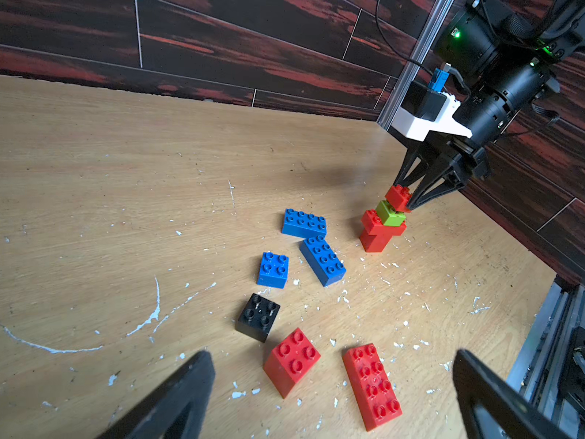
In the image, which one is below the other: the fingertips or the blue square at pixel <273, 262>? The fingertips
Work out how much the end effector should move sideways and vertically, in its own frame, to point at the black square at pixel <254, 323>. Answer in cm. Left by 6.6 cm, down by 9.8 cm
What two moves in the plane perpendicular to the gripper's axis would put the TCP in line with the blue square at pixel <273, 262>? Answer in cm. Left by 5.8 cm, down by 8.1 cm
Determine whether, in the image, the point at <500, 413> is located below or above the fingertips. Below
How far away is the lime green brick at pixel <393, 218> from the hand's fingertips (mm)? 273 mm
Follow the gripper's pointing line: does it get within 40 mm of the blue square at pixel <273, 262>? No
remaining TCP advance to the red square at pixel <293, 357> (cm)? 7.3 cm
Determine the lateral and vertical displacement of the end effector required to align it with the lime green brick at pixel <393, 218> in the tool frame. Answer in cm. Right by 9.7 cm, down by 6.6 cm
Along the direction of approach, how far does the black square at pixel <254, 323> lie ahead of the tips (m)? 0.103 m
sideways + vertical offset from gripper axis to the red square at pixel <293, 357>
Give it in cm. Left by 2.6 cm, down by 10.1 cm
